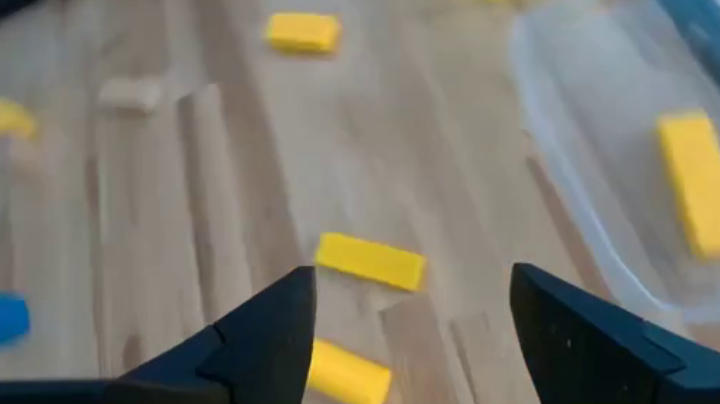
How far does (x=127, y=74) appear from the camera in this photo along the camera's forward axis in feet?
1.560

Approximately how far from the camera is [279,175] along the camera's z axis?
1.259ft

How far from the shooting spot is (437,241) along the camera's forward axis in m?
0.330

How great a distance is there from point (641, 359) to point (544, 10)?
1.226ft

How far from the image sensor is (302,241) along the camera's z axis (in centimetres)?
35.9

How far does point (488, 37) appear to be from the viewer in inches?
14.80

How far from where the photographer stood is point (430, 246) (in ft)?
1.082

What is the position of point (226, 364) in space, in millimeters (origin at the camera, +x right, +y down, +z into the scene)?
(-18, 22, 63)

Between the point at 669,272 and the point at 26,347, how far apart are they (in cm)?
49.3

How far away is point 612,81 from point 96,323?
447 mm

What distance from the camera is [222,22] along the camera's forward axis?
0.464 meters

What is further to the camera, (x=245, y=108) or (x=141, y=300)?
(x=245, y=108)

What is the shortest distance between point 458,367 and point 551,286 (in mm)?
227

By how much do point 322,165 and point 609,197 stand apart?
8.37 inches

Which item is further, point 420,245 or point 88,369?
point 88,369

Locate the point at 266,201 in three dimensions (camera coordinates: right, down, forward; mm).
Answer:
(-75, 0, 379)

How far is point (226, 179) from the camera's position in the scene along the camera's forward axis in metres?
0.397

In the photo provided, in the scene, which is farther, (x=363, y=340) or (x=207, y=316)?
(x=207, y=316)

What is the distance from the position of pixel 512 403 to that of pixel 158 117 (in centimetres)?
38.7

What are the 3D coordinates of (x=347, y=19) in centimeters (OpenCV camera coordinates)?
(-1.1, -16.7, 42.3)

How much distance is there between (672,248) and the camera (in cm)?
28.7

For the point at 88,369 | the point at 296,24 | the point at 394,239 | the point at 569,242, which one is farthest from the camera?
the point at 296,24

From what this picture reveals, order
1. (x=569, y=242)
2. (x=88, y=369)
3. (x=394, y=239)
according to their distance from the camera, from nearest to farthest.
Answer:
1. (x=569, y=242)
2. (x=394, y=239)
3. (x=88, y=369)
